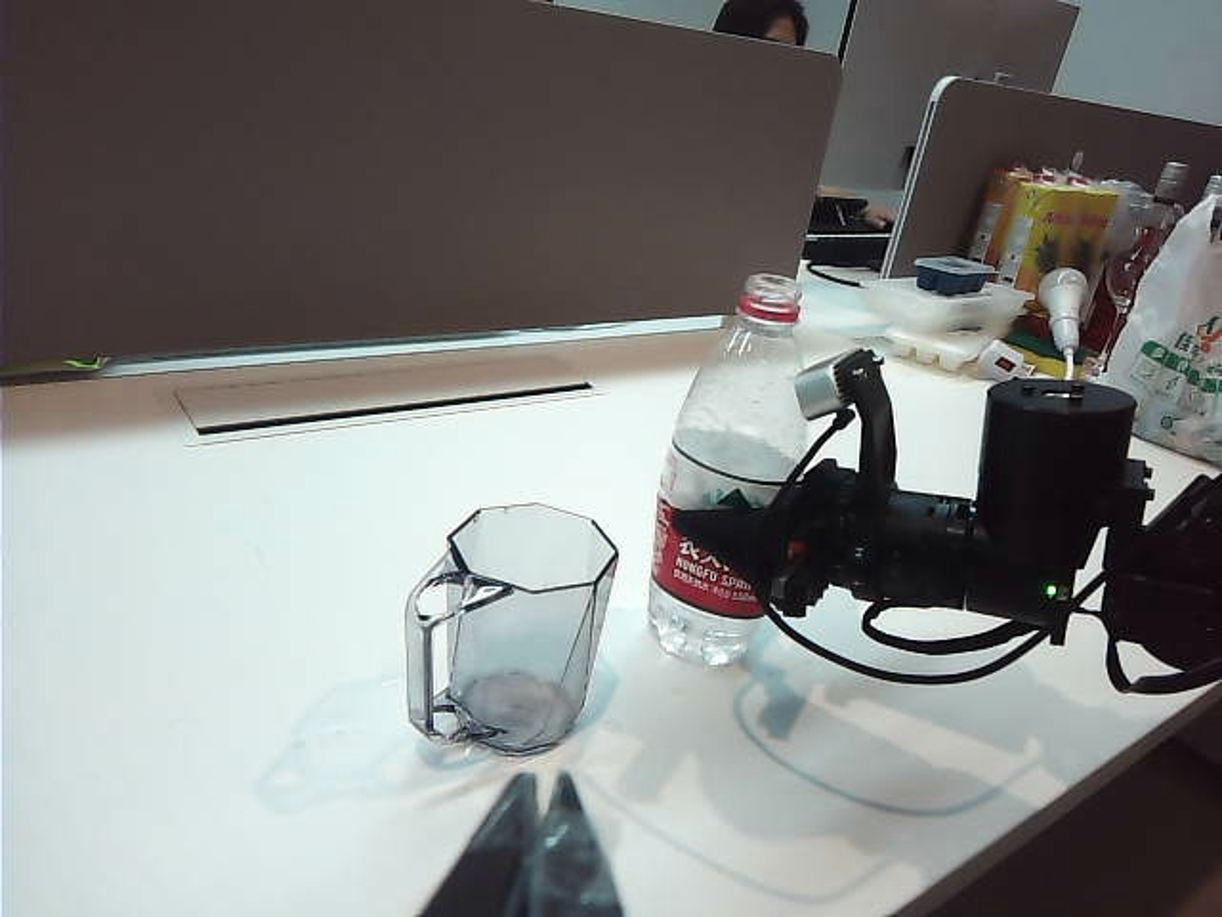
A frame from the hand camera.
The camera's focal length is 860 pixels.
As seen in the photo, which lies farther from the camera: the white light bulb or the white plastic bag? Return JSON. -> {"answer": "white light bulb"}
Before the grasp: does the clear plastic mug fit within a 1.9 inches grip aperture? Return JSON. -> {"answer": false}
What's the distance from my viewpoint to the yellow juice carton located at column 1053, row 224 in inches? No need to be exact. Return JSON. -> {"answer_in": 49}
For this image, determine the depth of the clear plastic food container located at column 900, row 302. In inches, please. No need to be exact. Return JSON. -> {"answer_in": 46}
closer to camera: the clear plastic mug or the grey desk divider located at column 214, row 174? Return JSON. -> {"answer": "clear plastic mug"}
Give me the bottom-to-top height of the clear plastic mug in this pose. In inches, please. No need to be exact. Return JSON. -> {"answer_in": 4}
